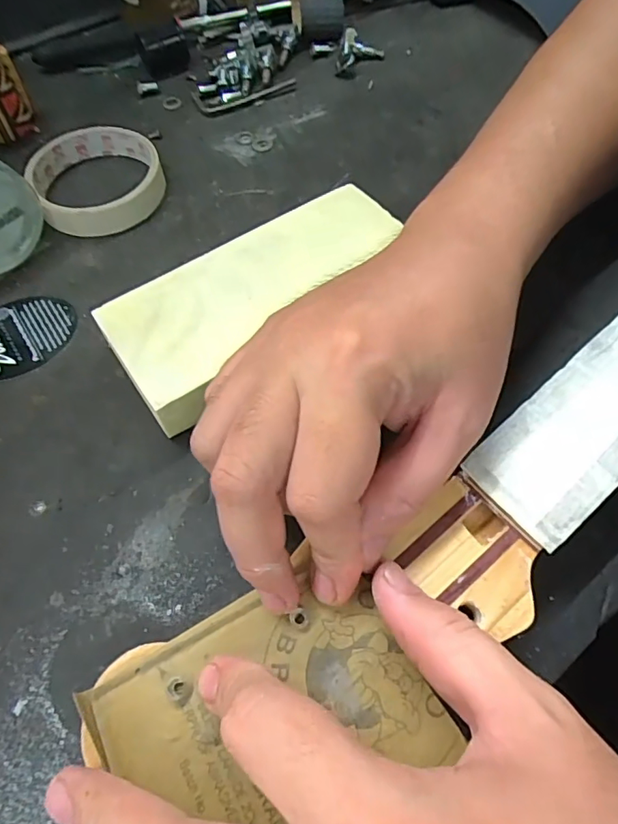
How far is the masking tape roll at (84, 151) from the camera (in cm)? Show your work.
Edge pixels: (25, 178), (165, 178)
Actual size ≈ 9.3 cm
Size in the image = 165 − 25 = 140 px
Focal length ≈ 510 px
Depth = focal length × actual size / size in the image = 510 × 9.3 / 140 = 33.9 cm
